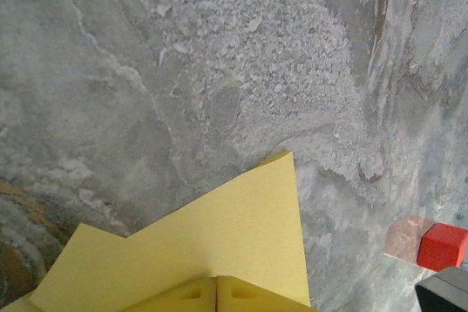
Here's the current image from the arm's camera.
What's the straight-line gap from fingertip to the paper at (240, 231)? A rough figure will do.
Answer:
Estimated at 2 cm.
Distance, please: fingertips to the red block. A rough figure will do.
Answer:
It measures 30 cm.
